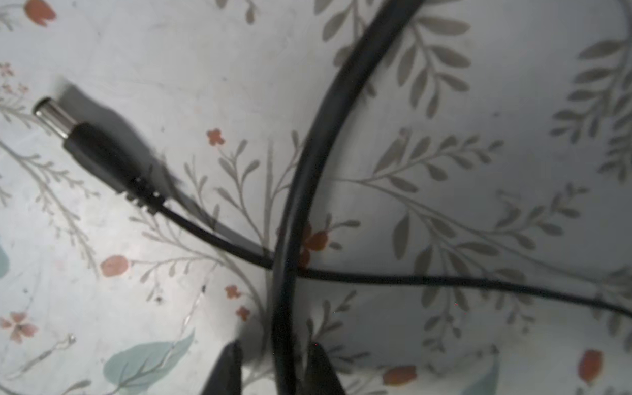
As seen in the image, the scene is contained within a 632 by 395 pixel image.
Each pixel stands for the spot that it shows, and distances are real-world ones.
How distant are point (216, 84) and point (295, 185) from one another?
29 mm

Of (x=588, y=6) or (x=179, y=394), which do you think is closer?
(x=588, y=6)

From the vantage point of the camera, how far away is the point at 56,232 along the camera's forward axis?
85 mm

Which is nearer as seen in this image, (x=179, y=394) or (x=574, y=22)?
(x=574, y=22)

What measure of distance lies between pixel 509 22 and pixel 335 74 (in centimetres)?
3.8

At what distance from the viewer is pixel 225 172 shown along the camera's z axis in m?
0.083

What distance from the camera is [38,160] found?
78mm

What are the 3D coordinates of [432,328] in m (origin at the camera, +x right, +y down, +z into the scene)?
(0.030, 0.033, 0.100)

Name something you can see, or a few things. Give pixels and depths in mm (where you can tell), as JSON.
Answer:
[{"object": "thick black cable", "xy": [330, 107]}, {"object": "plug", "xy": [78, 134], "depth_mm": 71}]

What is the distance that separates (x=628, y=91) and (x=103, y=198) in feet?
0.410

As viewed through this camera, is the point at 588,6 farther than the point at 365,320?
No

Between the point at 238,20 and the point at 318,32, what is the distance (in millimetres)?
18

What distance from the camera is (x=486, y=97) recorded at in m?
0.081

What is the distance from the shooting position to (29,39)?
6.9cm

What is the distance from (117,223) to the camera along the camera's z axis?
0.280ft

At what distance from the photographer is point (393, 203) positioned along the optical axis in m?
0.088

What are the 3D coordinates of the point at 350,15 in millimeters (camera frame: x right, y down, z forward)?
(7, -37, 73)

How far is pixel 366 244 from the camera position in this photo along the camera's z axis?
0.091 metres
